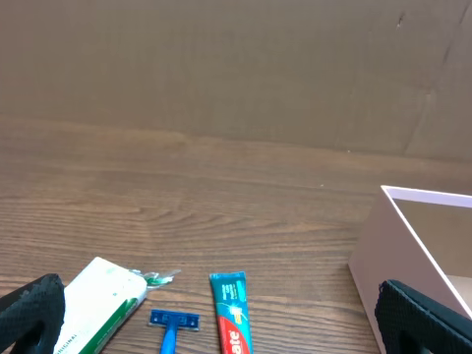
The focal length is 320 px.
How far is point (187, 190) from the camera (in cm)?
44.7
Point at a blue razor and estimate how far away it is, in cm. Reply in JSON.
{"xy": [173, 320], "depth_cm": 25.9}
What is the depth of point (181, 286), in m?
0.302
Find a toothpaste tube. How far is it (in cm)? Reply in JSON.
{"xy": [227, 283], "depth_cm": 29.9}
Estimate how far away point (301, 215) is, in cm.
42.4
